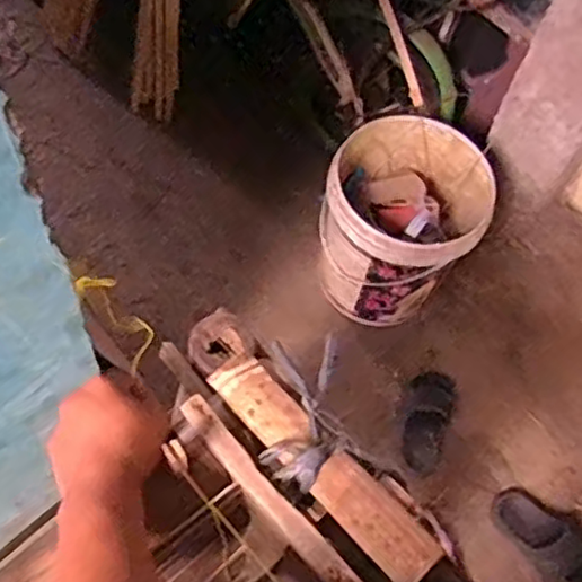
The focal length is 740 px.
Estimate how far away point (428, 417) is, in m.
1.509
